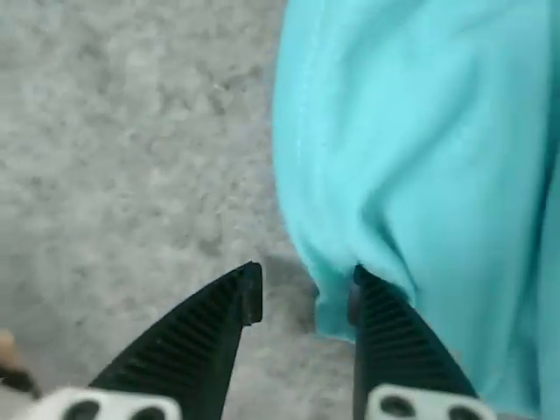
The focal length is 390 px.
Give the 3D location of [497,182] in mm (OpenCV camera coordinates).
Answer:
(54, -7, 102)

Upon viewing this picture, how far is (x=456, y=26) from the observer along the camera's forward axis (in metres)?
0.087

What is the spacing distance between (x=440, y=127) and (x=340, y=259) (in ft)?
0.149

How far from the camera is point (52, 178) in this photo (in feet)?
0.404

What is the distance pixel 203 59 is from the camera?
98mm

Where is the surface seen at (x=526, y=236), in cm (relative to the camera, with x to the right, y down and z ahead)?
(6.5, 0.7, 10.8)

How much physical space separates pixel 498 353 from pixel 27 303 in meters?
0.169

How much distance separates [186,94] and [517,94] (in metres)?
0.081

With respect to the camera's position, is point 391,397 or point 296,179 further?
point 296,179

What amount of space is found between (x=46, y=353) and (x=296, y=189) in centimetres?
13.6

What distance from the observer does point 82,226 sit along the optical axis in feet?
0.429

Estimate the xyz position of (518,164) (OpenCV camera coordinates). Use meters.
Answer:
(0.058, -0.012, 0.100)

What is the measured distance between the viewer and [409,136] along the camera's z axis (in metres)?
0.097

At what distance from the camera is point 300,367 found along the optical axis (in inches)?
5.86

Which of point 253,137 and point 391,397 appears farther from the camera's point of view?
point 253,137

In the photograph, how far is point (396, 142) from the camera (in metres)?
0.098

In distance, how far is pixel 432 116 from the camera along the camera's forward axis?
0.096 meters

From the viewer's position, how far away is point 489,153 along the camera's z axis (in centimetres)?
10.0

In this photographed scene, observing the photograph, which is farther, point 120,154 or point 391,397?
point 120,154

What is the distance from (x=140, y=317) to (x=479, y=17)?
141 millimetres

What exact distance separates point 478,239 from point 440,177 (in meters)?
0.022
